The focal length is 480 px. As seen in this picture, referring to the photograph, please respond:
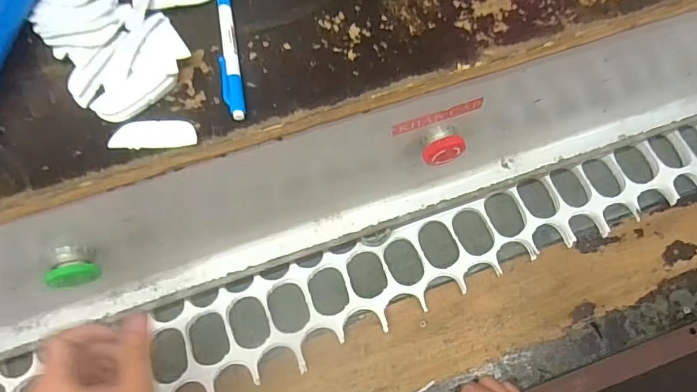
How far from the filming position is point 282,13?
1.219 feet

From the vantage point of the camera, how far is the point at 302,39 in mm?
358

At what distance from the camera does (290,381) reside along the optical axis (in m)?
0.547

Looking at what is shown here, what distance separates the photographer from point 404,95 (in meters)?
0.342

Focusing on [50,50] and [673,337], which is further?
[673,337]

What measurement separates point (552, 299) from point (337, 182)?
11.61 inches

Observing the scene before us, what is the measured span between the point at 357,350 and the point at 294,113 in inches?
12.67

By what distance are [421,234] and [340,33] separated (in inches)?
11.63

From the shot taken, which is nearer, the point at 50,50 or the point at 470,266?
the point at 50,50

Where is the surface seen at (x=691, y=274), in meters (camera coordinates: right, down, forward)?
(0.421, 0.096, 0.530)

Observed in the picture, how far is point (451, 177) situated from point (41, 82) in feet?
1.214

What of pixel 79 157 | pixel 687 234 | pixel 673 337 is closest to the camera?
pixel 79 157

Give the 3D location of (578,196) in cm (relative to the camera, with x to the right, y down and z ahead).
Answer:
(29.5, 0.0, 57.5)

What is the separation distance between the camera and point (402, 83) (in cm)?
33.6

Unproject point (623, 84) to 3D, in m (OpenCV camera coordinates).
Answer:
(0.369, -0.149, 0.601)

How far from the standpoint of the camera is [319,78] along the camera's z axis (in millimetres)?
344

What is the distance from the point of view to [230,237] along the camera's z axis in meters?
0.588

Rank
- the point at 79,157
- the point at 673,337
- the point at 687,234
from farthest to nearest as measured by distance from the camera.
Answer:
the point at 687,234, the point at 673,337, the point at 79,157

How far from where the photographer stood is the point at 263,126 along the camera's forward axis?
13.21 inches

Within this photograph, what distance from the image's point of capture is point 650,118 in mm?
529

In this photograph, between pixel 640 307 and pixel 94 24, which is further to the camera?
pixel 640 307

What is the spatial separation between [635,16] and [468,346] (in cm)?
37.6

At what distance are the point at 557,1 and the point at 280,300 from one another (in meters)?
0.421
